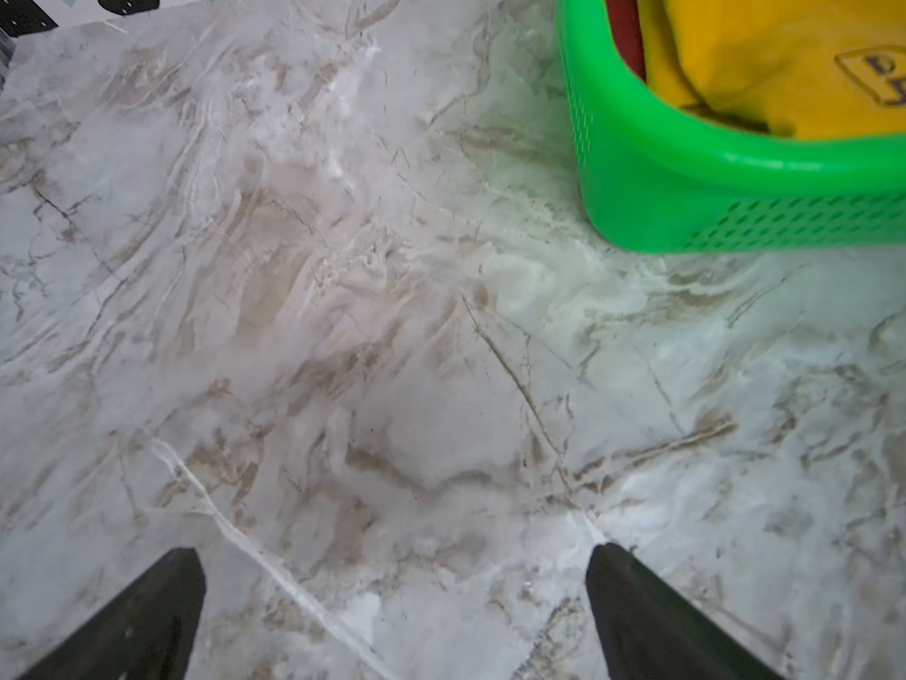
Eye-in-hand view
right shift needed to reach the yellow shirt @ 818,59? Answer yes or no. Yes
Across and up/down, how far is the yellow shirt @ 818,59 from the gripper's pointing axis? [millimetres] Right 168 mm, then up 111 mm
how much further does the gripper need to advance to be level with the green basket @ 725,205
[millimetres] 96 mm
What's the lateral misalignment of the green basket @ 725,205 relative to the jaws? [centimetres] Right 12.8 cm
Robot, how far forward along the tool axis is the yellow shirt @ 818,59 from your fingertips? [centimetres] 12.5 cm
